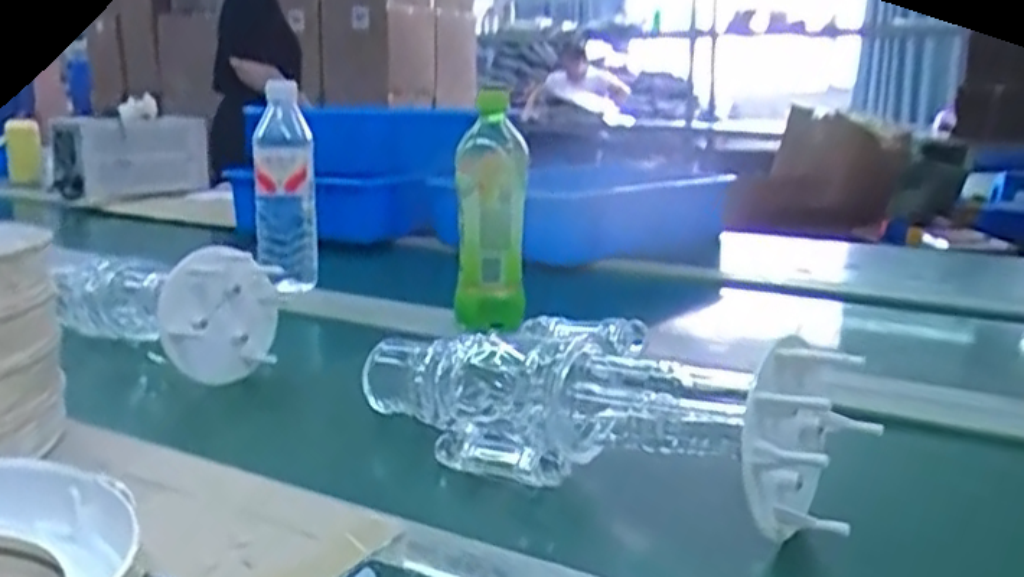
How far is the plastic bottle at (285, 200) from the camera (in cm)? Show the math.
Opposite edges: (279, 80), (289, 293)
True span ≈ 24.1 cm
Apparent span = √((289 − 279)² + (293 − 80)²) = 213 px
Focal length ≈ 870 px
Distance from the camera = focal length × true span / apparent span = 870 × 24.1 / 213 = 98.4 cm
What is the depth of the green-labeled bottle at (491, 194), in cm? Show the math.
Opposite edges: (491, 87), (491, 329)
True span ≈ 22.8 cm
Apparent span = 329 − 87 = 242 px
Distance from the camera = focal length × true span / apparent span = 870 × 22.8 / 242 = 82.0 cm
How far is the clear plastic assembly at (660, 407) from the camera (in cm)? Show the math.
Opposite edges: (368, 355), (829, 460)
True span ≈ 29.2 cm
Apparent span = √((829 − 368)² + (460 − 355)²) = 473 px
Distance from the camera = focal length × true span / apparent span = 870 × 29.2 / 473 = 53.7 cm
